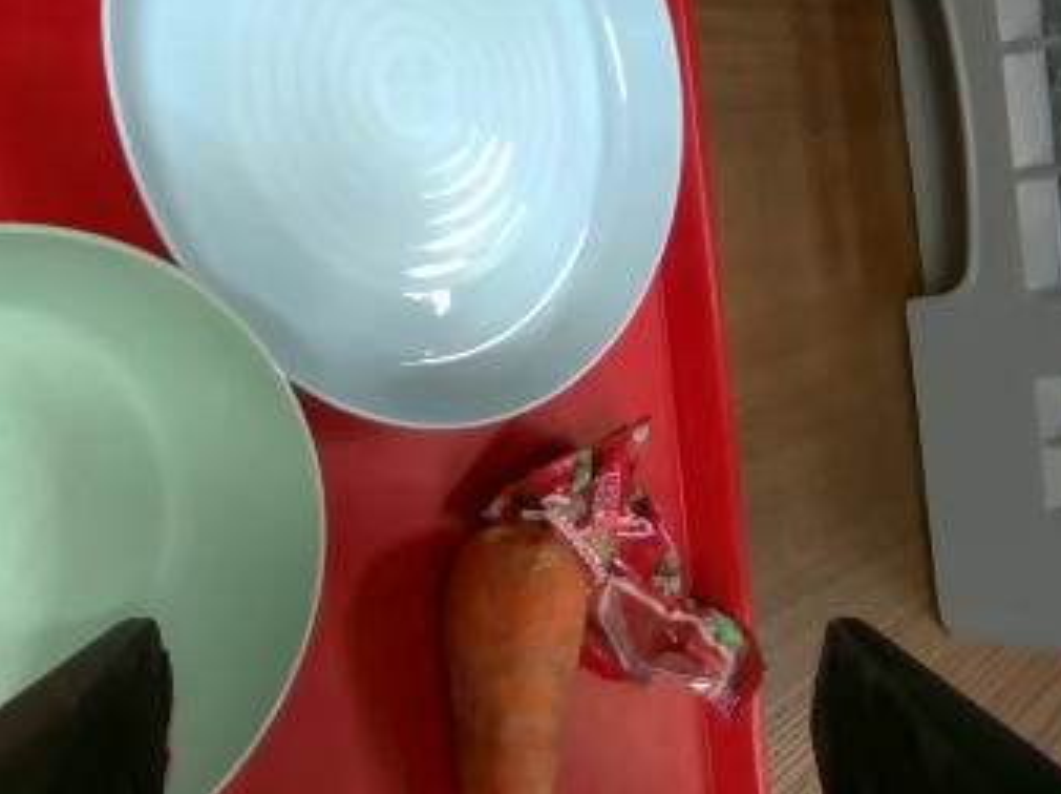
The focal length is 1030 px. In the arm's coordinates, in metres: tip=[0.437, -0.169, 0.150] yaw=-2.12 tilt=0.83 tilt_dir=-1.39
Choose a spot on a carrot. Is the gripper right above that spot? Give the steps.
Carrot: at (517, 575)
Going straight down, the gripper lands at: (34, 498)
Gap right in the picture ≈ 0.114 m
Gap up in the picture ≈ -0.025 m
Picture right, in the arm's axes = (cos(yaw), sin(yaw)) = (cos(-2.12), sin(-2.12)) = (-0.522, -0.853)
Picture up, in the arm's axes = (-sin(yaw), cos(yaw)) = (0.853, -0.522)
Move = gap right × picture right + gap up × picture up = 0.114 × (-0.522, -0.853) + (-0.025) × (0.853, -0.522) = (-0.081, -0.084) m
Goal = tip + move = (0.437, -0.169) + (-0.081, -0.084) = (0.356, -0.253) m
Distance to move = √((-0.081)² + (-0.084)²) = 0.117 m
Lined up (within 0.02 m)? 0.117 ≥ 0.02, so no
